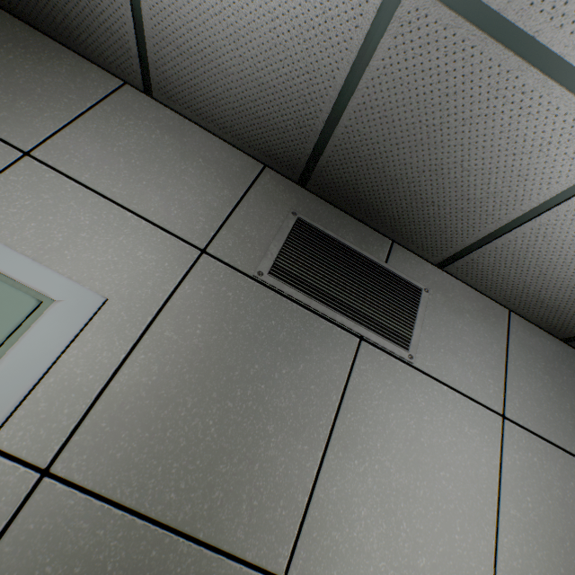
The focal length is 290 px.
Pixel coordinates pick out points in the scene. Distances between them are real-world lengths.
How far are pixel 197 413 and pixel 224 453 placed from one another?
0.19 metres

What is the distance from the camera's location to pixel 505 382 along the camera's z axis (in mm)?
1671

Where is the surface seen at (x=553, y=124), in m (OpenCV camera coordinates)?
(0.95, -0.58, 1.03)

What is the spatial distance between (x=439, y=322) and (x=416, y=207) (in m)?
0.68

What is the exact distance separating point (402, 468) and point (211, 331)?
1.08 m

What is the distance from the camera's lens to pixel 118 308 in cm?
121

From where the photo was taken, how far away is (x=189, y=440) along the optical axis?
3.66ft

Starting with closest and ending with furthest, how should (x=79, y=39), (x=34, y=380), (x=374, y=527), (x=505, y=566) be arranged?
(x=34, y=380) → (x=374, y=527) → (x=505, y=566) → (x=79, y=39)

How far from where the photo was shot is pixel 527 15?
85cm

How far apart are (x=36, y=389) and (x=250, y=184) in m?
1.33

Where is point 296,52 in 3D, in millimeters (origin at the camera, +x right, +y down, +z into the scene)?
(35, -956, 1170)

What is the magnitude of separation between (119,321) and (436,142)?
1539mm

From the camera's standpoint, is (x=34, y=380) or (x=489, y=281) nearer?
(x=34, y=380)

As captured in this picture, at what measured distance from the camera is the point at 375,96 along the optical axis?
3.88ft

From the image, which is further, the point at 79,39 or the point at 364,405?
the point at 79,39

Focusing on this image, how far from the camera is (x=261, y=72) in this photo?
1.29 metres

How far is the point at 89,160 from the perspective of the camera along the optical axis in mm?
1417

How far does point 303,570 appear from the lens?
3.51ft

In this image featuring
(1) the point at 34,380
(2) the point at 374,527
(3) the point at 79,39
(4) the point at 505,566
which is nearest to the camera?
(1) the point at 34,380

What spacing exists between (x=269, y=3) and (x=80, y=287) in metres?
1.32

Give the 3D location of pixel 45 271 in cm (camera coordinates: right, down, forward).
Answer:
(-98, -6, 116)

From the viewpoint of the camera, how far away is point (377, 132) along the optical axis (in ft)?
4.25

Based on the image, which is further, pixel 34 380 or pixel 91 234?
pixel 91 234
